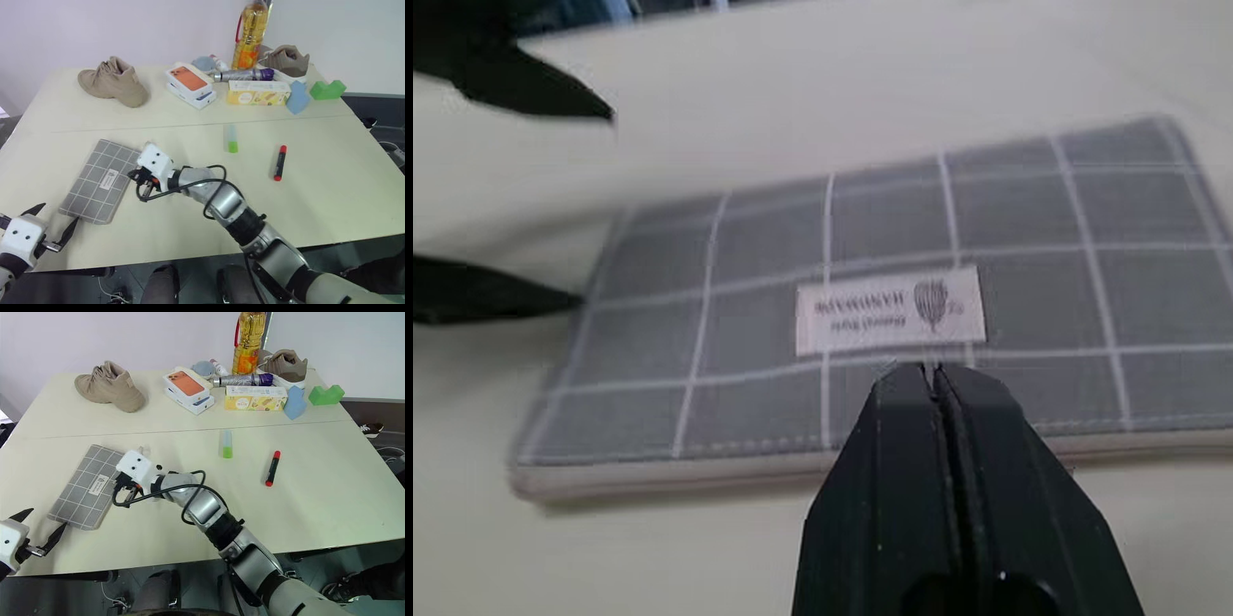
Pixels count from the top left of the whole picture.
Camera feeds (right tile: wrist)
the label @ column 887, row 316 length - 0.055 metres
